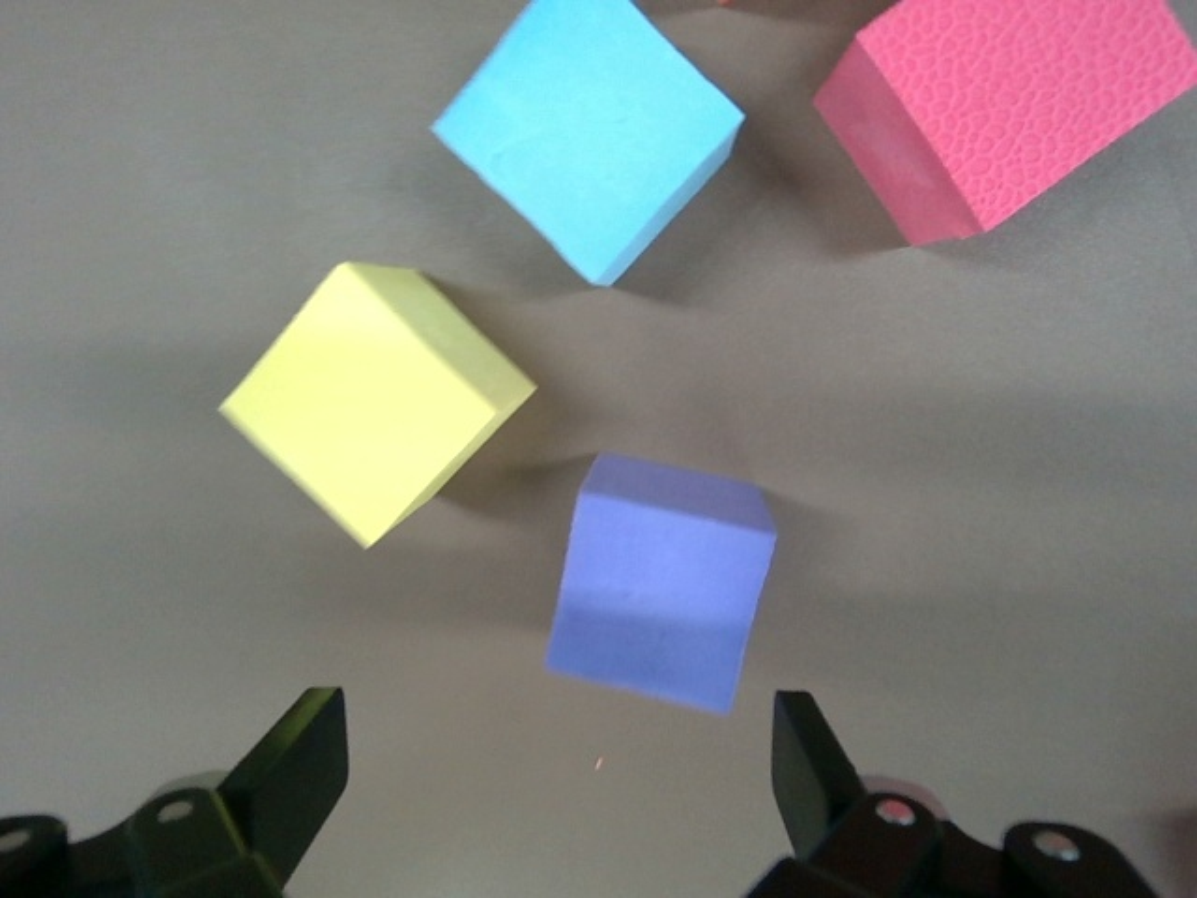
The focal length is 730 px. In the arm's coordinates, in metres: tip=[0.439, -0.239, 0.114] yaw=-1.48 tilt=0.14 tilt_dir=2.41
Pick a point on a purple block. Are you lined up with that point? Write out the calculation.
Purple block: at (663, 580)
Going straight down, the gripper lands at: (590, 624)
Gap right in the picture ≈ 0.021 m
Gap up in the picture ≈ 0.014 m
Picture right, in the arm's axes = (cos(yaw), sin(yaw)) = (cos(-1.48), sin(-1.48)) = (0.091, -0.996)
Picture up, in the arm's axes = (-sin(yaw), cos(yaw)) = (0.996, 0.091)
Move = gap right × picture right + gap up × picture up = 0.021 × (0.091, -0.996) + 0.014 × (0.996, 0.091) = (0.016, -0.020) m
New position = tip + move = (0.439, -0.239) + (0.016, -0.020) = (0.455, -0.259) m
Distance to move = √(0.016² + (-0.020)²) = 0.026 m
Lined up (within 0.02 m)? 0.026 ≥ 0.02, so no
